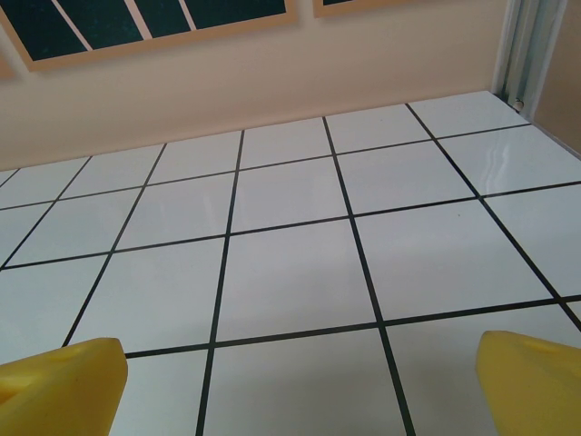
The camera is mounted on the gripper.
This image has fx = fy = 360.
depth diff the point at (161, 240) - the point at (158, 343) ... 8 centimeters
nearest pick (the point at (507, 236), the point at (298, 352)) ... the point at (298, 352)
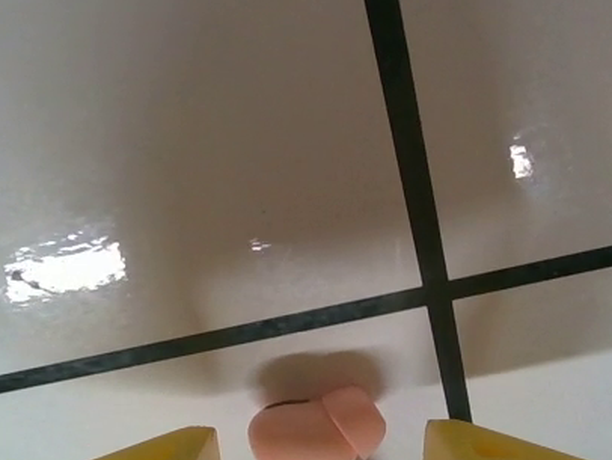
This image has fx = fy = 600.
nearest pick (the point at (312, 32), the point at (320, 337)) ... the point at (312, 32)
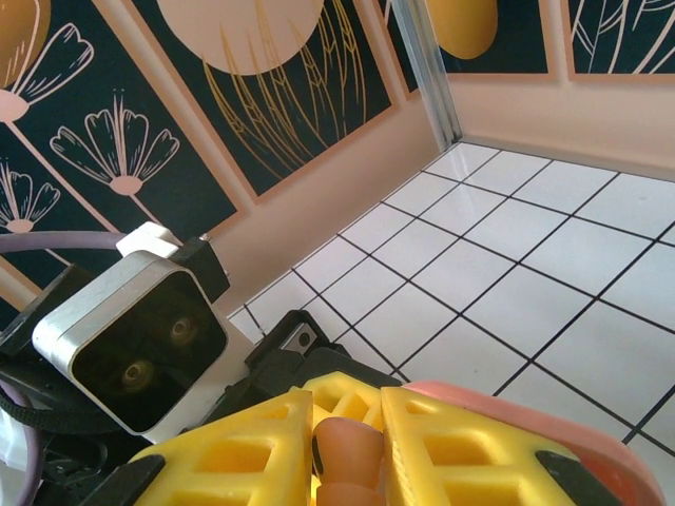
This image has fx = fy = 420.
nearest pick (the point at (466, 343), the point at (454, 268)) ... the point at (466, 343)
